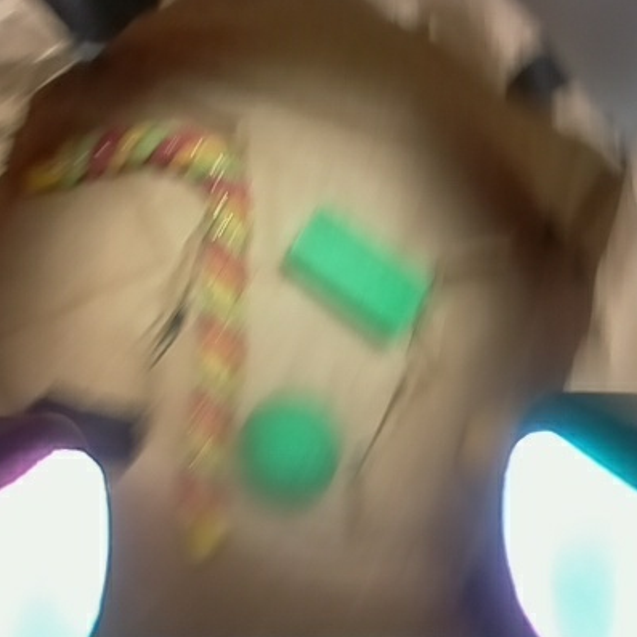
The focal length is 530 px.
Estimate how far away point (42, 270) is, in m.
0.23
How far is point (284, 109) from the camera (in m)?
0.24
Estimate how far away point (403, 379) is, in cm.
23.1
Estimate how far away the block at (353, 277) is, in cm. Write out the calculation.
Actual span: about 6.3 cm
Edges: (297, 238), (415, 319)
Span in pixels = sqrt((415 - 297)^2 + (319 - 238)^2) = 143 px
Distance from the camera = focal length * actual span / span in pixels = 530 * 6.3 / 143 = 23.3 cm
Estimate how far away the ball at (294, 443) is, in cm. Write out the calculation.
Actual span: about 4.4 cm
Edges: (251, 487), (326, 412)
Span in pixels = sqrt((326 - 251)^2 + (487 - 412)^2) = 106 px
Distance from the camera = focal length * actual span / span in pixels = 530 * 4.4 / 106 = 22.0 cm
